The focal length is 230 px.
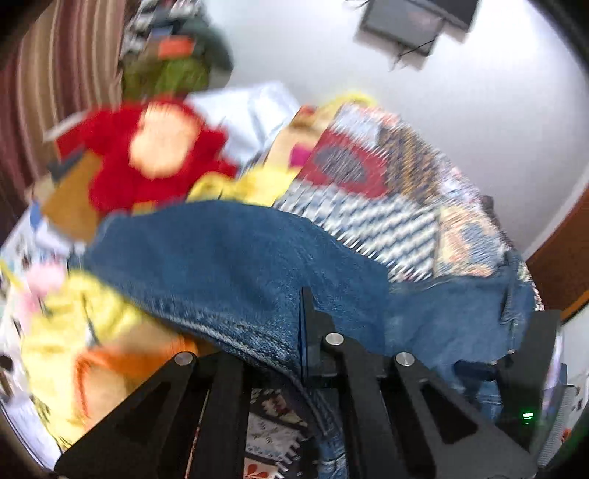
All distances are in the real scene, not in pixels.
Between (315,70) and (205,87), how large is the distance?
2.371 ft

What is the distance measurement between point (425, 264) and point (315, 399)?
0.286 m

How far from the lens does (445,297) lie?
0.230 meters

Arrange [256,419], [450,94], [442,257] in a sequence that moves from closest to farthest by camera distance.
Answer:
[256,419]
[442,257]
[450,94]

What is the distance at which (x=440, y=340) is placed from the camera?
19.7cm

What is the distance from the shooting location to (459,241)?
298mm

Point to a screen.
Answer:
(412,22)

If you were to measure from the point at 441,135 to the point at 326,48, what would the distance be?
2.903 ft

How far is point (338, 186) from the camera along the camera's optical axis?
0.375 meters

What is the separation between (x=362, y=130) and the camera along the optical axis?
1.600 feet

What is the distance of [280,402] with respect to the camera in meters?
0.164

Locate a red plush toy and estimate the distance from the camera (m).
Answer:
(155, 147), 0.287 m

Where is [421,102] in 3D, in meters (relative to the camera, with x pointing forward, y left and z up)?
(1.022, -0.756, 0.807)

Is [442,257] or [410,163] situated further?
[410,163]

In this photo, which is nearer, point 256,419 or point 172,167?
point 256,419

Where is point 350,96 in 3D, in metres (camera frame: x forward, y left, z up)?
(1.140, -0.334, 0.847)

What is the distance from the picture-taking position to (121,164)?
9.87 inches

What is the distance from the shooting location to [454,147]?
44.22 inches

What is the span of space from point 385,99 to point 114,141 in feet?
4.452
